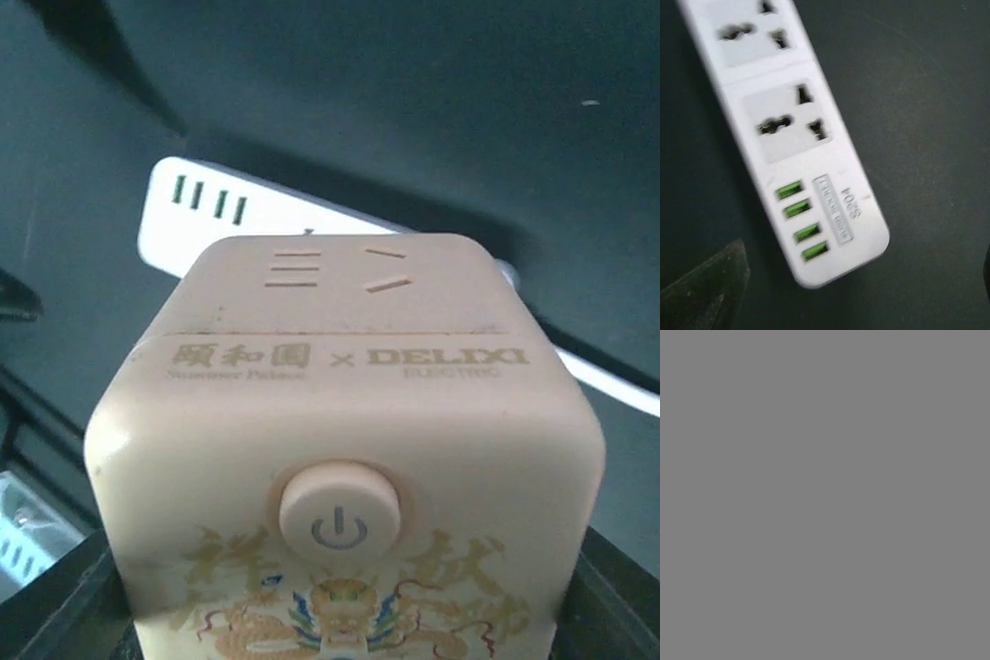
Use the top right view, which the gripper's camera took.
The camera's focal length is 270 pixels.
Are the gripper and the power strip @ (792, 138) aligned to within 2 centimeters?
no
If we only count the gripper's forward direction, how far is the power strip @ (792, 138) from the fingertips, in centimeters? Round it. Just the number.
5
